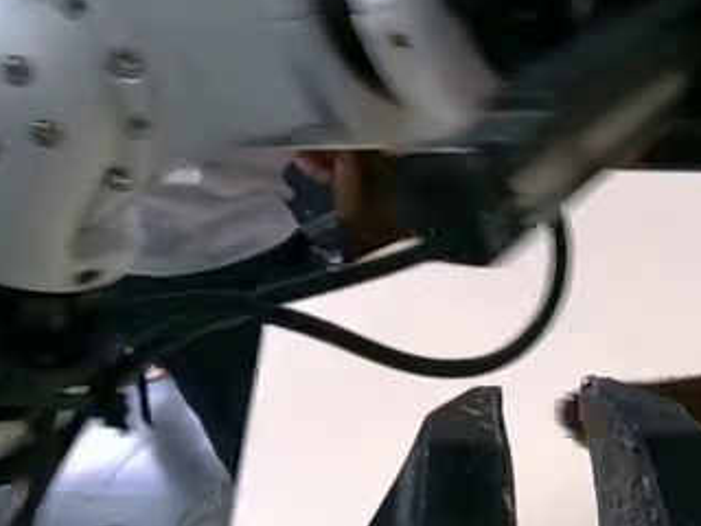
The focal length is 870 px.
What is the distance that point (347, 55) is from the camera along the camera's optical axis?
0.498 ft

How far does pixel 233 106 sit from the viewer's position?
0.550 feet

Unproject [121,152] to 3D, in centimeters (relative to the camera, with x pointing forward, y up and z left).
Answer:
(17.5, 2.1, 4.3)

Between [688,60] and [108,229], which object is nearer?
[688,60]

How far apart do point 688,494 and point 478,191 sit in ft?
0.120

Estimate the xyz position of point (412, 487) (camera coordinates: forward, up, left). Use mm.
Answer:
(72, -19, -5)

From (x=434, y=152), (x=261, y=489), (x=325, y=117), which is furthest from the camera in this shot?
(x=261, y=489)

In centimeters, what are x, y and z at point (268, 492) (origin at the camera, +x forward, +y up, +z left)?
(40.7, -10.8, 3.8)

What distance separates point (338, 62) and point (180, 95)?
1.34 inches

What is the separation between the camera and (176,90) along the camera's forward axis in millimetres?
169

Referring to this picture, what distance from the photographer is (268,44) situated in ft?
0.524

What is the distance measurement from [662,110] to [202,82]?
0.301ft

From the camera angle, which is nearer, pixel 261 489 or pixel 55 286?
pixel 55 286

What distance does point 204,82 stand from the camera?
16.7 centimetres

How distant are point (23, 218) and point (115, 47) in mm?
40

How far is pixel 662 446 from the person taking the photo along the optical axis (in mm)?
73

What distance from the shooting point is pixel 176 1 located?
0.162 meters

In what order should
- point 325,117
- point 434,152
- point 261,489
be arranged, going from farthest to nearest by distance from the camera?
point 261,489, point 325,117, point 434,152

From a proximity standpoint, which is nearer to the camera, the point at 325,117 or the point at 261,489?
the point at 325,117

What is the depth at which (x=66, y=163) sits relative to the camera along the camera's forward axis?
0.172 meters

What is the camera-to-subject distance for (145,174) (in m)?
0.179

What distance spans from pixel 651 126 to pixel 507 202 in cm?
2.7

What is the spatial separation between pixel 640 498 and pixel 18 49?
137 mm
